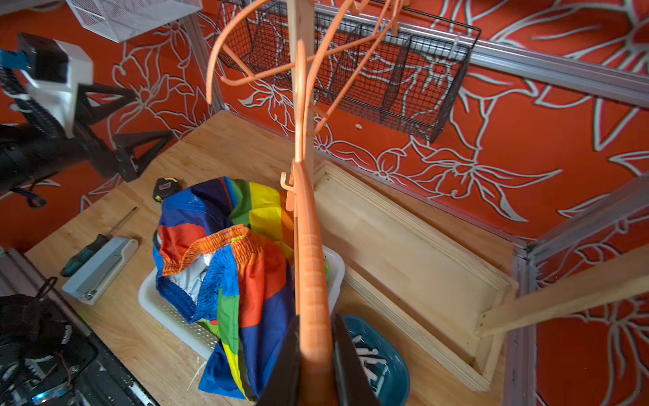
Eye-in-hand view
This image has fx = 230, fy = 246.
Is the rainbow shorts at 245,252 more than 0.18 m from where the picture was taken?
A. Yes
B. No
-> A
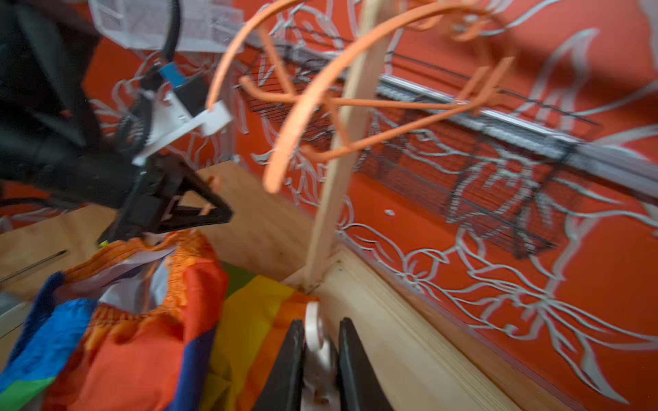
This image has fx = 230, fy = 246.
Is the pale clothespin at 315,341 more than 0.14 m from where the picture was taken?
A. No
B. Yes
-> A
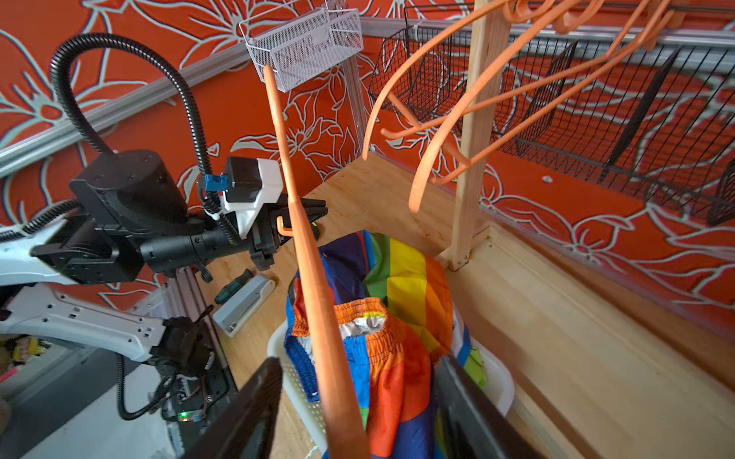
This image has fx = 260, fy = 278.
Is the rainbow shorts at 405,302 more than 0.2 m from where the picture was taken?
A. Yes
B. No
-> A
